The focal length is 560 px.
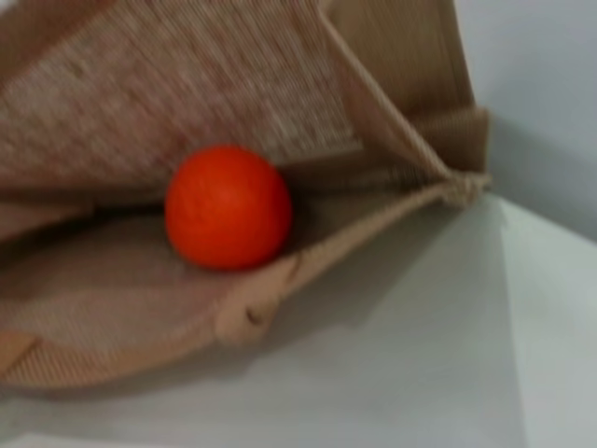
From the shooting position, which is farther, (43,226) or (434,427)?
(43,226)

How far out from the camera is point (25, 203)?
37.3cm

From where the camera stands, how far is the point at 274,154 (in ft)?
1.146

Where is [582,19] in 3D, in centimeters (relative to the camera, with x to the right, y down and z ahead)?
(18.1, -13.4, 37.1)

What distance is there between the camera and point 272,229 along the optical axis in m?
0.335

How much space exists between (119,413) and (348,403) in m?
0.123

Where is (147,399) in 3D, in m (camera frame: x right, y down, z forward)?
(-0.085, 0.094, 0.307)

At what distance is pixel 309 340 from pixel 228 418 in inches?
2.32

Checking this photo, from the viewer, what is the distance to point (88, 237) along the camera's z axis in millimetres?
389

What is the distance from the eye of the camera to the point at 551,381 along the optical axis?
0.271 m

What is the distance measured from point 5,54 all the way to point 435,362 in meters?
0.262

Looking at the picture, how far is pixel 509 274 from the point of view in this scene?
0.314 m

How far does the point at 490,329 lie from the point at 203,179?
178mm

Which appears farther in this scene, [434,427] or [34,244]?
[34,244]

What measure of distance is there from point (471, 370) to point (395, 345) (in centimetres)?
4.0

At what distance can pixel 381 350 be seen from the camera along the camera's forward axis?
0.300 metres

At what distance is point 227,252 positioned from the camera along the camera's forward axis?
0.329m

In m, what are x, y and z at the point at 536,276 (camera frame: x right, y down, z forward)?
(0.126, 0.028, 0.310)

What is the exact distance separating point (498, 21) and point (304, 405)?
291mm

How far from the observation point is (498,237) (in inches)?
13.08
